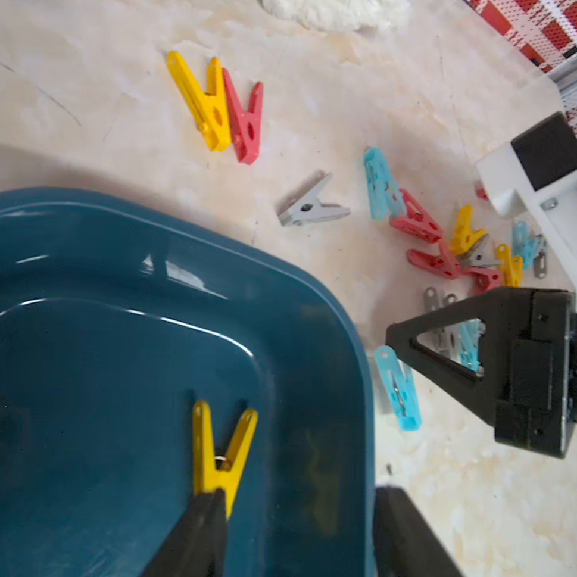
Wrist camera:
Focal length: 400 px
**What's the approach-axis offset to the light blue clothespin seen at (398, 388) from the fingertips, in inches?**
5.7 in from the fingertips.

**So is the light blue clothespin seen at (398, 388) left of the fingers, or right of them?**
Right!

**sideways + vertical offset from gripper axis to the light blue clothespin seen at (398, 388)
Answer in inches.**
The gripper should go 2.6 in right and 3.5 in down.

